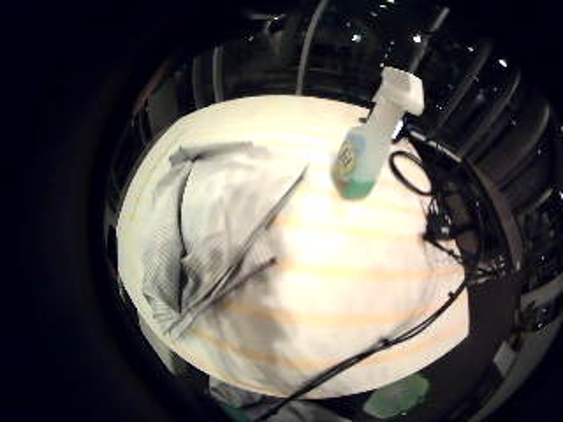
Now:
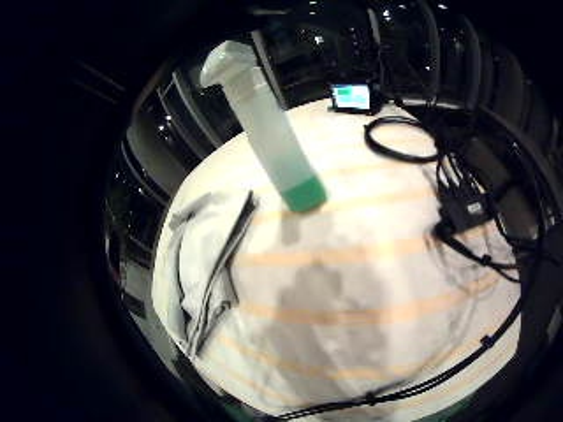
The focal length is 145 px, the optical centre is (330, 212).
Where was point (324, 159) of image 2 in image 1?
hidden
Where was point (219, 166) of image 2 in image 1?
[240, 120]
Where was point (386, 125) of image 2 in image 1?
[403, 158]
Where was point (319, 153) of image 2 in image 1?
hidden
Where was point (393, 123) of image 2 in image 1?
[408, 158]
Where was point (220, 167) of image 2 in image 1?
[243, 122]
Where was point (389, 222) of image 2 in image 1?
[400, 223]
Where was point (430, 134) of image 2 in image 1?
[428, 176]
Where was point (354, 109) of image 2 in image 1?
hidden
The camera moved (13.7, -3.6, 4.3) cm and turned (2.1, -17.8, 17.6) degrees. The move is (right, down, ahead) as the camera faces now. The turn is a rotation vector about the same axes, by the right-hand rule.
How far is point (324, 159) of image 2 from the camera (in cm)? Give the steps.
Match in image 1: hidden, so can't triangulate
Estimated depth ~ 24.1 cm
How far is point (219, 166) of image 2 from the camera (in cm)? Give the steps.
Match in image 1: (240, 120)
Lens distortion: too large to triangulate
Estimated depth ~ 37.0 cm
